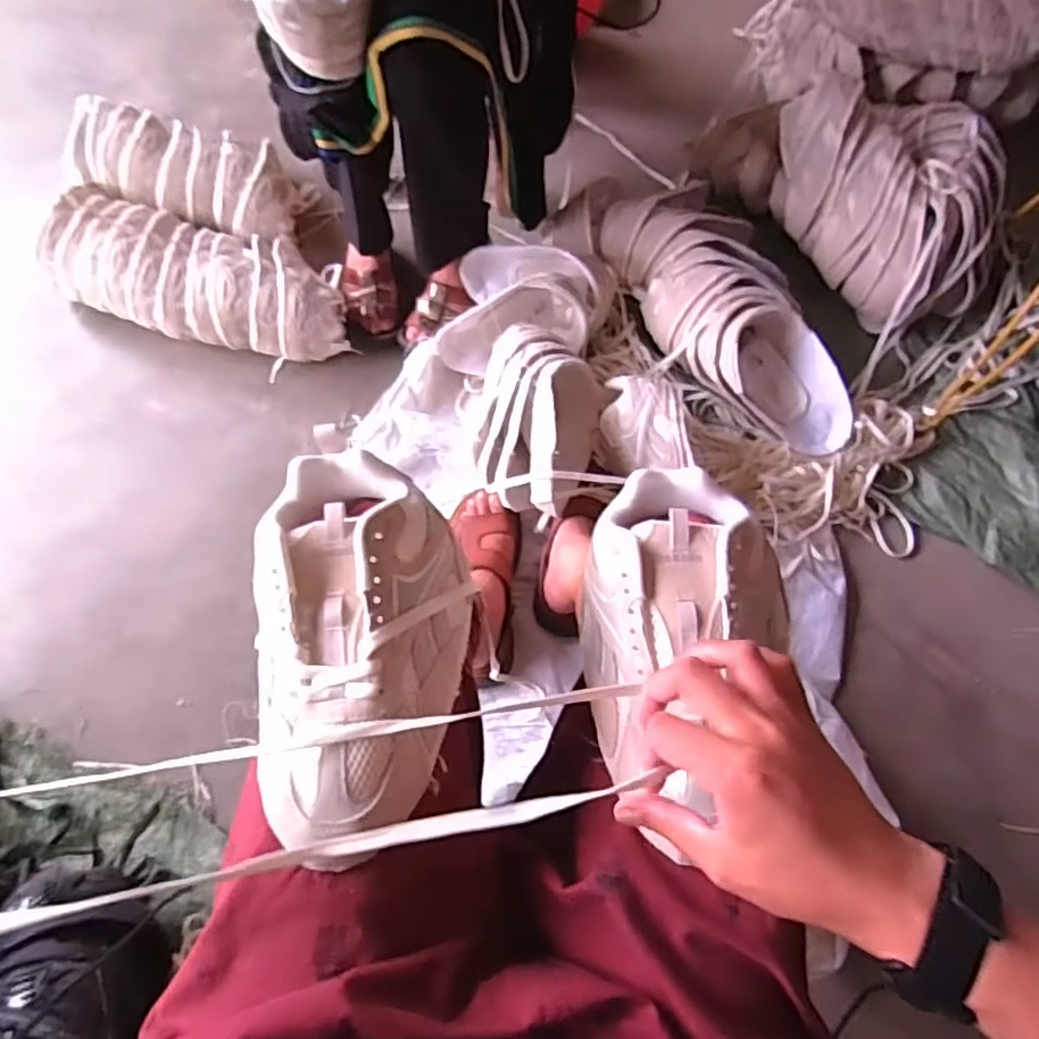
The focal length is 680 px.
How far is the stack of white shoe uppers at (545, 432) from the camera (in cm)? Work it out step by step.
Edges: (548, 332), (515, 511)
Real size ≈ 25.7 cm
Size in pixels = sqrt((548 - 515)^2 + (511 - 332)^2) = 182 px
Depth = focal length * real size / size in pixels = 680 * 25.7 / 182 = 96.0 cm
